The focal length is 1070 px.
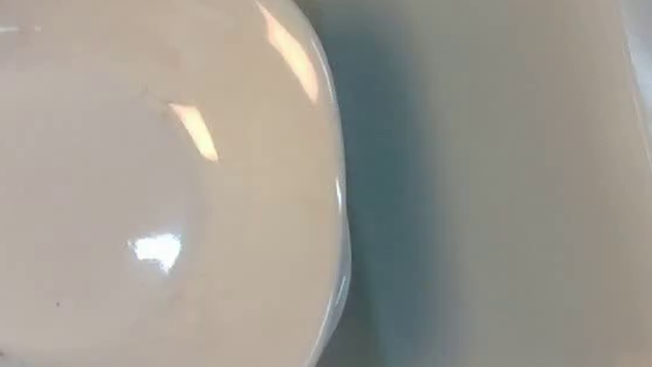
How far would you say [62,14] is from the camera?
264 mm

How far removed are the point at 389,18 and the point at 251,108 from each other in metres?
0.072

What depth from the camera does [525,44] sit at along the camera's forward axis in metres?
0.254

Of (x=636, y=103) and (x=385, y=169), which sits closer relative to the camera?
(x=636, y=103)

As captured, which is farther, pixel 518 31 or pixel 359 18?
pixel 359 18

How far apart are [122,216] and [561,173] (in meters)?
0.106

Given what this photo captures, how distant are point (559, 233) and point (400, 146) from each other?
0.274 ft

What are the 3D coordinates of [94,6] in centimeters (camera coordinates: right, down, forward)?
(-5.6, -4.3, 26.5)

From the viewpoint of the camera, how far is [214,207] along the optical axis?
0.267 m

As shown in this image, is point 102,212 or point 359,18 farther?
point 359,18

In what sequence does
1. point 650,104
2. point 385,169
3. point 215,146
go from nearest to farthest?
point 650,104
point 215,146
point 385,169

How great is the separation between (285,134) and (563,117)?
0.068 meters

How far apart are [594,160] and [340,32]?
0.139m

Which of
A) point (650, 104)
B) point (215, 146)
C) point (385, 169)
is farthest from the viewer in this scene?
point (385, 169)

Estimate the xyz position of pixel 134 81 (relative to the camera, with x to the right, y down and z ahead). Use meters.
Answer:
(-0.047, -0.025, 0.271)

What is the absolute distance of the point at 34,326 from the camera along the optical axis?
0.251 m

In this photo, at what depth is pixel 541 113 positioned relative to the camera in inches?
9.90

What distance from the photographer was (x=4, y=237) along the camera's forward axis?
0.255 metres

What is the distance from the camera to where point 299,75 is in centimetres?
26.4

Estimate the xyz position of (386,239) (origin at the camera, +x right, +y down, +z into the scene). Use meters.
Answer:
(0.019, 0.018, 0.341)

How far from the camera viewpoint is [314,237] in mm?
253

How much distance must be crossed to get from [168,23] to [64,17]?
2.4cm

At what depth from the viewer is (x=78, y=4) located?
0.264m
